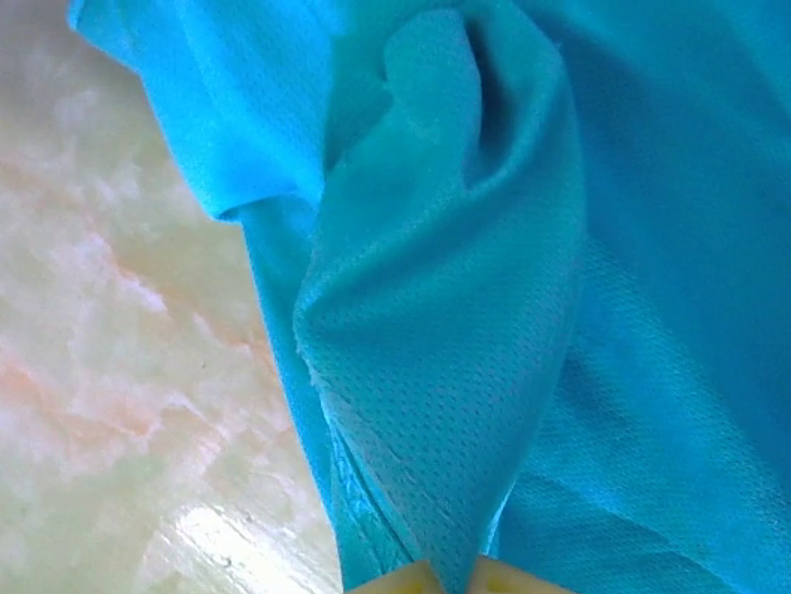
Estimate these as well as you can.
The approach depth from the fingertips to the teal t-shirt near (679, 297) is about 60 millimetres.
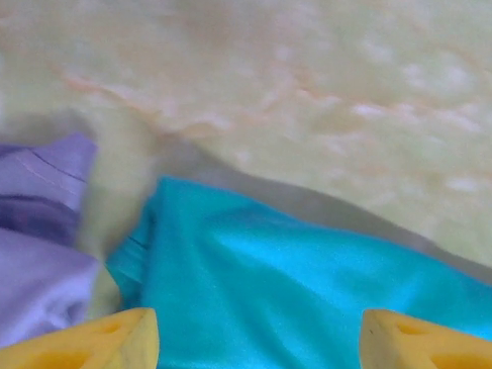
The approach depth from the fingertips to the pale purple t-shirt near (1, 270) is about 32 millimetres.
